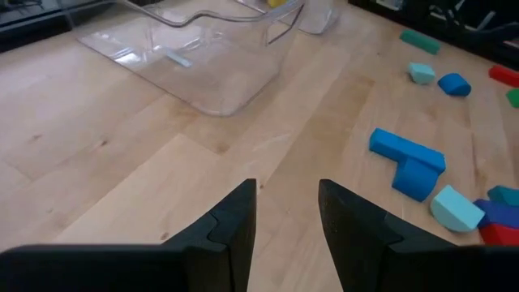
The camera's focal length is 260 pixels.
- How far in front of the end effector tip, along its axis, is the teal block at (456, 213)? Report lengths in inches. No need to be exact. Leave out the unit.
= 4
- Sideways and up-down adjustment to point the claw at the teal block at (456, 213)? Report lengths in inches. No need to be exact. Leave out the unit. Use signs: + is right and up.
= (6, -3)
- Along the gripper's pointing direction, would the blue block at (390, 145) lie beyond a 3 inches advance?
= Yes.
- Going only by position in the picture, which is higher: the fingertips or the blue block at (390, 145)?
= The blue block at (390, 145).
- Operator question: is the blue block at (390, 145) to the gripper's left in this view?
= No.
